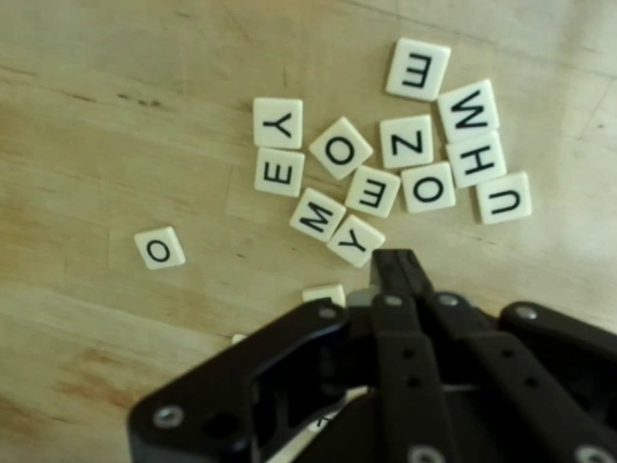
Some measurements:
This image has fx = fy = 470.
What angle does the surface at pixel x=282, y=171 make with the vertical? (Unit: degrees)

About 89°.

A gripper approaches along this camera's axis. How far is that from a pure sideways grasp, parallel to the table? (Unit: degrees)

About 62°.

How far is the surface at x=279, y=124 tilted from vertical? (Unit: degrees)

About 90°.

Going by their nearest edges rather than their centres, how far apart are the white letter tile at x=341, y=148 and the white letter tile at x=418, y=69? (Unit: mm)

About 18 millimetres.

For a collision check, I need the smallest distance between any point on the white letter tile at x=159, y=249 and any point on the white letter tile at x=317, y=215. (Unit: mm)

About 53 millimetres.

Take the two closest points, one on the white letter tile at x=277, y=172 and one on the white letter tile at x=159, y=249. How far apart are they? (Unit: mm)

About 46 millimetres.

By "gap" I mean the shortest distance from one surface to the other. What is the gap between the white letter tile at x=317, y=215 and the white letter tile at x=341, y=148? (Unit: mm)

About 9 millimetres.

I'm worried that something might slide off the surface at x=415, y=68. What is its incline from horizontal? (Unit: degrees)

About 3°.

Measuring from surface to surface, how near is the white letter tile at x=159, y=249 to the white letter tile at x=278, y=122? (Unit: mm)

About 58 millimetres.

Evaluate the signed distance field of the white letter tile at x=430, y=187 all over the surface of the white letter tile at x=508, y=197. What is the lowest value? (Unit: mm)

About 9 millimetres.

